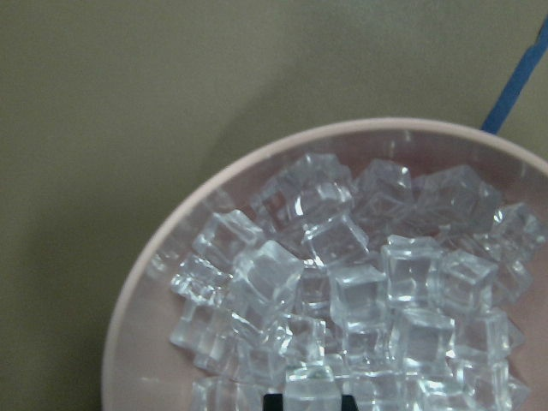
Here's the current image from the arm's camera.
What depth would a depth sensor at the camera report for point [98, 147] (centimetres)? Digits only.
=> 28.7
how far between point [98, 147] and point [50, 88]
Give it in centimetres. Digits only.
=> 5.4
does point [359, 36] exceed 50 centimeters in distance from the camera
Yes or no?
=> no
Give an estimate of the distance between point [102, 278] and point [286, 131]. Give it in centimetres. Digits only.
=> 17.4
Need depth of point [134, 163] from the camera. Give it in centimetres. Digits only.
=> 28.8
